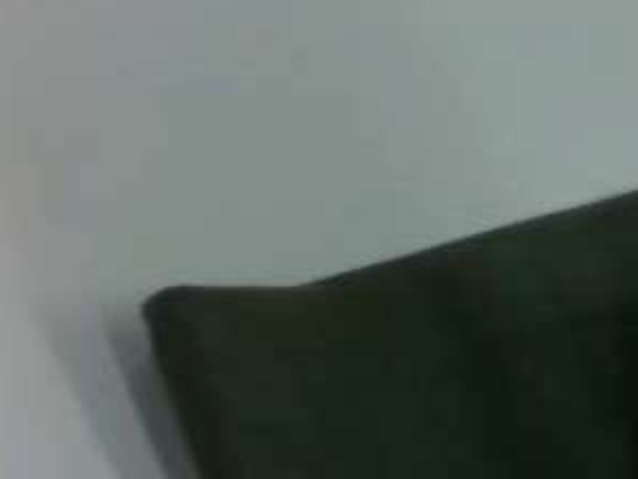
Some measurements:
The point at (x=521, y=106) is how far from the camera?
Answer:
approx. 29.0 cm
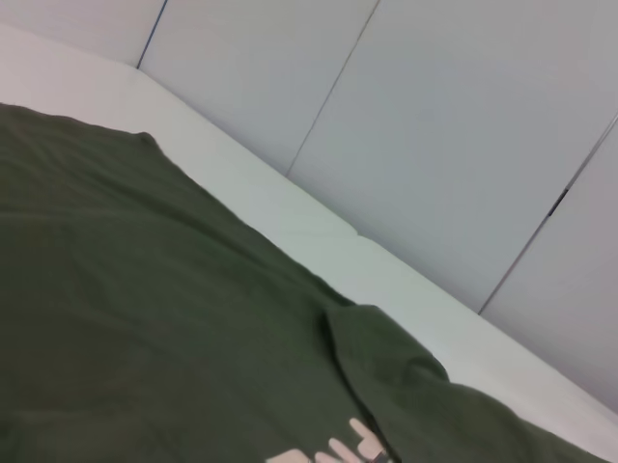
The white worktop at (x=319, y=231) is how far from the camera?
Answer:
approx. 78.4 cm
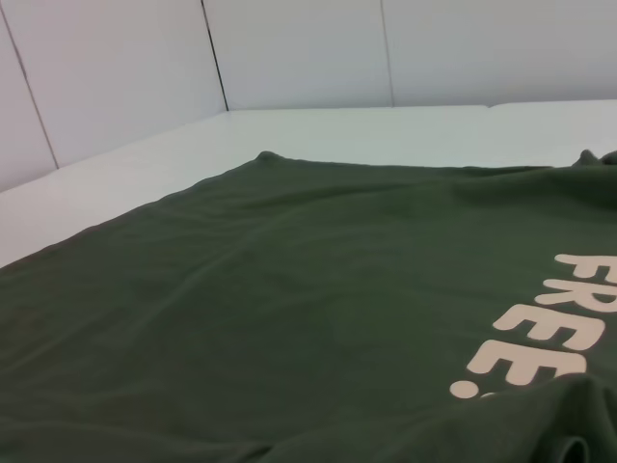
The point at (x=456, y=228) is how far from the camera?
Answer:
approx. 47.1 cm
